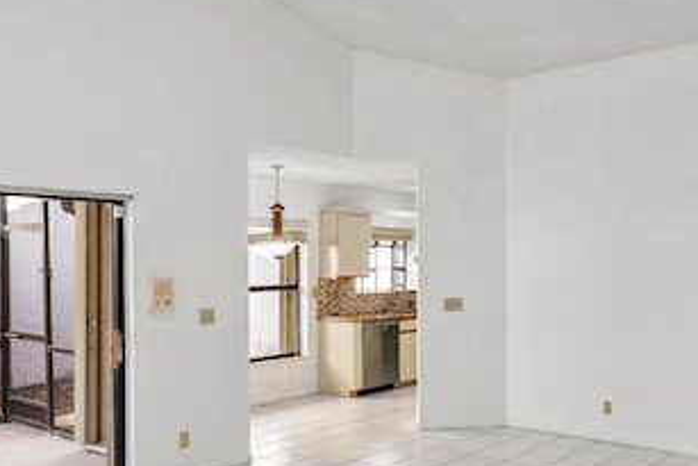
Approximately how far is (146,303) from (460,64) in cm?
321

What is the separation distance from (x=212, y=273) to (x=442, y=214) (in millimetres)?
2075

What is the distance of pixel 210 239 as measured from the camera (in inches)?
203

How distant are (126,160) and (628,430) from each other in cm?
421

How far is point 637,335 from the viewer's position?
5300 mm

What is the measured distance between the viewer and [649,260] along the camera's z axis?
5246 mm

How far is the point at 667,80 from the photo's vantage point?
17.0 feet

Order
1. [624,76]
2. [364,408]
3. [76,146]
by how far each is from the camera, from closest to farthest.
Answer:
[76,146], [624,76], [364,408]

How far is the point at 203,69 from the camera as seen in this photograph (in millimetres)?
5096

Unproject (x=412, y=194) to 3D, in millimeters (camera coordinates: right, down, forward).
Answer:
(864, -489, 9103)

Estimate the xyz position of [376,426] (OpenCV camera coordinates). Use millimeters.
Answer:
(273, 1779, 6391)

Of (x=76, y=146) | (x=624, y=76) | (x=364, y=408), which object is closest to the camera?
(x=76, y=146)

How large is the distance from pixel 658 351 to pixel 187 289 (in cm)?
354

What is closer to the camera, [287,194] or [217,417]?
[217,417]

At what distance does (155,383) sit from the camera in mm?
4866

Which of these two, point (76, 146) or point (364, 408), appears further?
point (364, 408)

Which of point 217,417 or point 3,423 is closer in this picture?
point 217,417

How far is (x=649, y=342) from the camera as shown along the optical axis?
5.22 meters

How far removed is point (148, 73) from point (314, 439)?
10.3 ft

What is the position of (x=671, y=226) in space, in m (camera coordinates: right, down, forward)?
(2.52, -0.06, 5.12)

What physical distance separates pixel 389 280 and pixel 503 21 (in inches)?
189

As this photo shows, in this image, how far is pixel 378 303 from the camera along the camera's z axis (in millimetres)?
8749

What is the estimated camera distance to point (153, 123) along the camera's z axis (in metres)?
4.87
